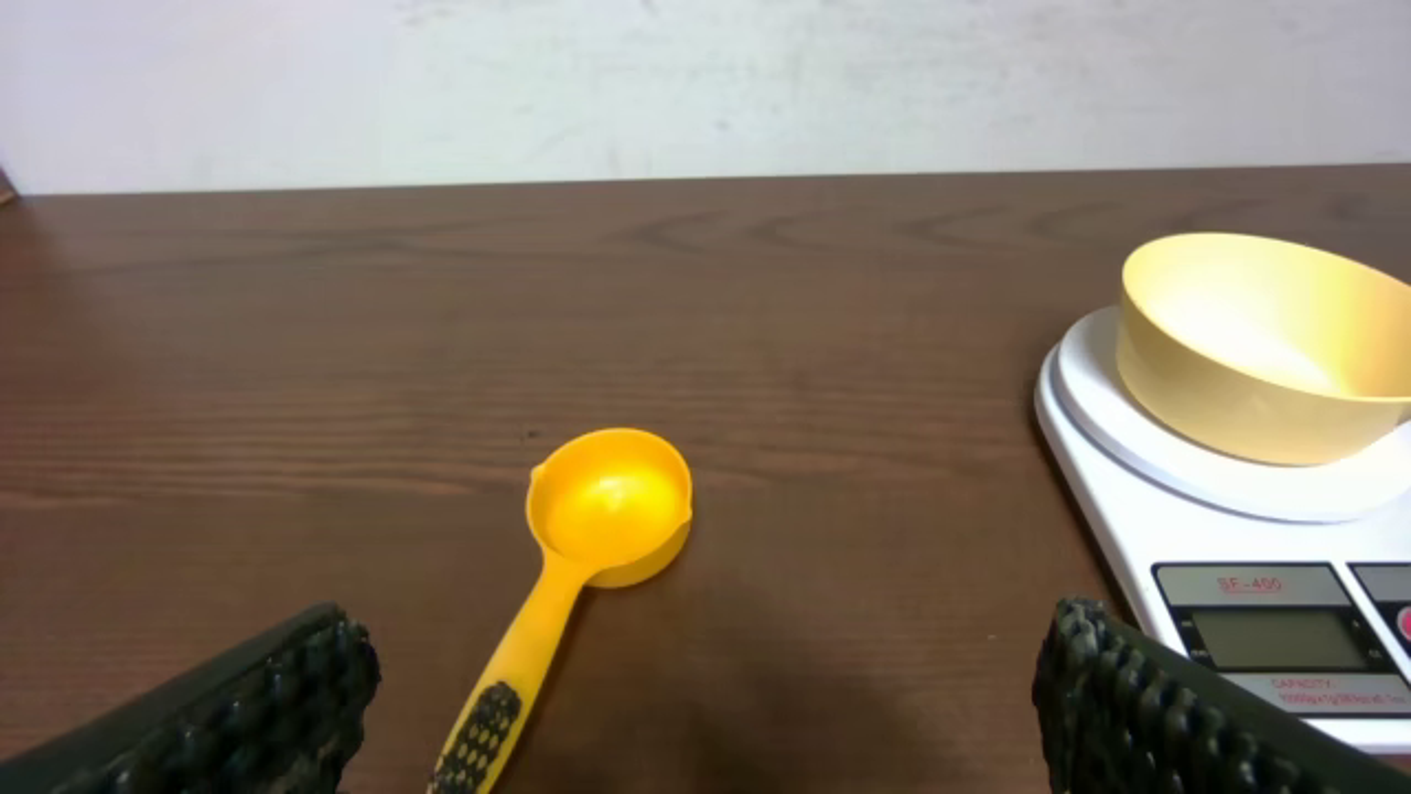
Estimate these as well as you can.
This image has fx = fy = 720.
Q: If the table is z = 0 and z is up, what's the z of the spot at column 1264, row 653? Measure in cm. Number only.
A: 1.6
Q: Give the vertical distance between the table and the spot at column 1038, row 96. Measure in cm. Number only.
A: 6.0
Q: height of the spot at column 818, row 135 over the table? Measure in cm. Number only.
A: 3.3
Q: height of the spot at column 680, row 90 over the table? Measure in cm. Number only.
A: 7.0
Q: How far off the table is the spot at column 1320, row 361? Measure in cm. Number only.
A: 4.6
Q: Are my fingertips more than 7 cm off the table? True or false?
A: True
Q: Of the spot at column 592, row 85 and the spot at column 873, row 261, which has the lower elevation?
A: spot at column 873, row 261
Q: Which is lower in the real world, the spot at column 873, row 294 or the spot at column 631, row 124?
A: spot at column 873, row 294
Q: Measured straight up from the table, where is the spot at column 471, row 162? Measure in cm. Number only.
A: 1.8
